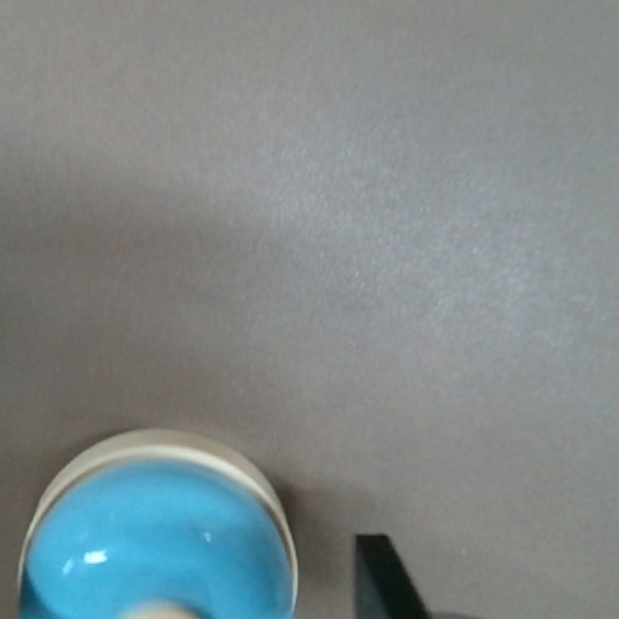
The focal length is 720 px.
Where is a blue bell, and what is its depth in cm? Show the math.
Position in the image: (157, 599)
Opposite edges: (19, 582), (296, 582)
Size in the image = 296 − 19 = 277 px
Physical size ≈ 5.7 cm
Distance from the camera = focal length × physical size ÷ size in the image = 720 × 5.7 ÷ 277 = 14.8 cm
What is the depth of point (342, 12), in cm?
16.4
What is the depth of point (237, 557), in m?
0.140
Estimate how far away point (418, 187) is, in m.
0.167
